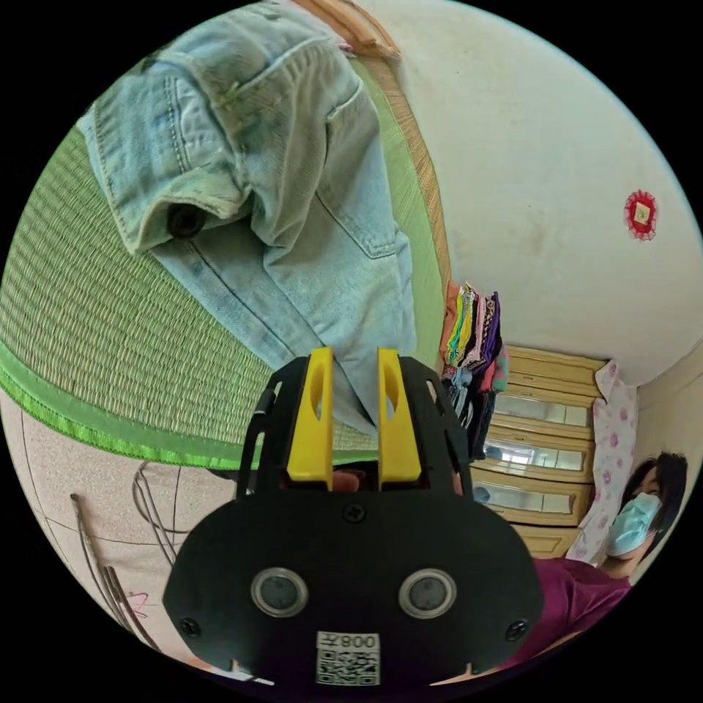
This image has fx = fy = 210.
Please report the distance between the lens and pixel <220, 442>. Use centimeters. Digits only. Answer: 16.2
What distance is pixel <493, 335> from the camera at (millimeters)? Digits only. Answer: 962
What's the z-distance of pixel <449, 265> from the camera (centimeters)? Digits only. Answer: 111.2
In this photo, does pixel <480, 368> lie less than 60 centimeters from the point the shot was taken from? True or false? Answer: false
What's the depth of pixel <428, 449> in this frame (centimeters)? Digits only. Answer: 6.8
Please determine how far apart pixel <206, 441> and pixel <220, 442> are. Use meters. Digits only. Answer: 0.014
